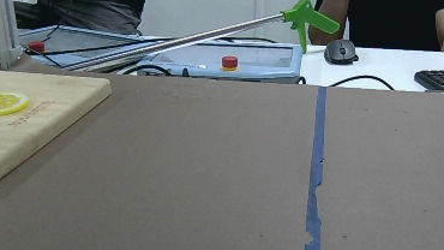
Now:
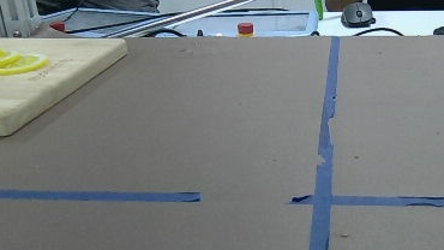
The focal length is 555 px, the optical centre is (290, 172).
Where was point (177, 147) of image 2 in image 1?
[161, 213]
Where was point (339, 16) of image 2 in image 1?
[322, 50]
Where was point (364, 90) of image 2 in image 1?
[350, 154]
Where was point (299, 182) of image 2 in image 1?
out of view
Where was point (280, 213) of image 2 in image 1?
out of view
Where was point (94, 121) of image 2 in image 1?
[75, 177]
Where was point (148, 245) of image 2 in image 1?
out of view
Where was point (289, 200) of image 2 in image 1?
out of view
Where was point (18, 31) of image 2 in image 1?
out of view
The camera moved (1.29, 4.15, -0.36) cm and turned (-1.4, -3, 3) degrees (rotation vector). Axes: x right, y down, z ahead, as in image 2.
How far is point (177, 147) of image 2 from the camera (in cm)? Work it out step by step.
Same point in image 1: (161, 213)
Lens distortion: small
With the camera's turn undone = (161, 213) rotated by (1.4, 3, -3) degrees = (193, 205)
Parallax in y = 205 − 147 = 58 px
Pixels from centre = 205 − 172 = 33 px
Depth = (focal length × move down − pixels from centre × move ahead) ÷ parallax = (555 × 4.15 − 33 × (-0.36)) ÷ 58 = (2303.25 − (-11.88)) ÷ 58 = 2315.13 ÷ 58 = 39.9 cm
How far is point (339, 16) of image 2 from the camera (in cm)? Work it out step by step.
Same point in image 1: (322, 50)
Lens distortion: small
With the camera's turn undone = (322, 50) rotated by (1.4, 3, -3) degrees = (345, 33)
Parallax in y = 33 − 16 = 17 px
Pixels from centre = 33 − 172 = -139 px
Depth = (focal length × move down − pixels from centre × move ahead) ÷ parallax = (555 × 4.15 − (-139) × (-0.36)) ÷ 17 = (2303.25 − 50.04) ÷ 17 = 2253.21 ÷ 17 = 132.5 cm
